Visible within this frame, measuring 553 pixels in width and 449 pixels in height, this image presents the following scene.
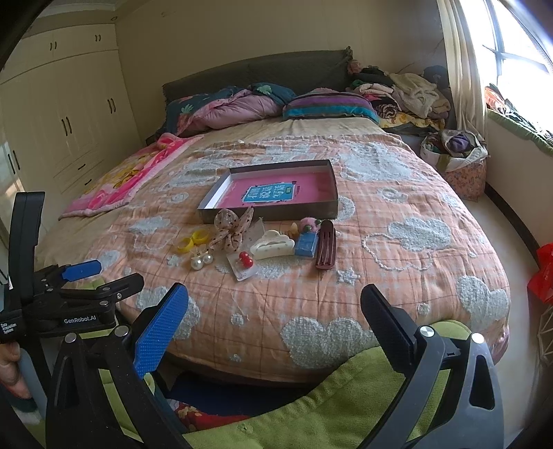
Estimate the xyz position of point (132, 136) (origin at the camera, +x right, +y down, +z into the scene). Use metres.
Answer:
(-2.030, -1.285, 2.321)

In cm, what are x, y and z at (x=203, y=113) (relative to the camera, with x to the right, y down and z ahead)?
(-51.2, -81.7, 130.8)

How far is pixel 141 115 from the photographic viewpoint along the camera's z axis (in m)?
2.267

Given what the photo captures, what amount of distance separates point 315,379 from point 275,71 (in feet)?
7.752

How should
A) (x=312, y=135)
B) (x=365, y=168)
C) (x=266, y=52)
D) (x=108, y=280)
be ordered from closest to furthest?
1. (x=108, y=280)
2. (x=365, y=168)
3. (x=312, y=135)
4. (x=266, y=52)

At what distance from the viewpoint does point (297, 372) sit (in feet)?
0.852

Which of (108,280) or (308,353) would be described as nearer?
(308,353)

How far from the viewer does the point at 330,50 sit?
1.609 metres

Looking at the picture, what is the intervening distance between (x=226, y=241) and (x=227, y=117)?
1.308 metres

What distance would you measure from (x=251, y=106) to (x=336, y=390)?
1591mm

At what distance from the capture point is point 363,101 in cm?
116.5

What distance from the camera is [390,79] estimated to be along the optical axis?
138.9 cm

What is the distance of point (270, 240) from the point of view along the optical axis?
0.369 meters

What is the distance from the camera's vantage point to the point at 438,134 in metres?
1.181

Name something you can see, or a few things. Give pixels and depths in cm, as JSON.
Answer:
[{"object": "card", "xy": [245, 260], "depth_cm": 34.6}, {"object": "pink floor", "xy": [273, 192], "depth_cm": 52.4}, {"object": "dotted fabric bow", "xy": [233, 228], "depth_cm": 39.4}, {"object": "dark red clip", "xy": [327, 249], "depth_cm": 35.1}]

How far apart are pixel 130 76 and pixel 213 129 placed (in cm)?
206.0

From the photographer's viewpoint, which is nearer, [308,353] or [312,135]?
[308,353]

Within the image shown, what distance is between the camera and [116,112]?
6.309 feet
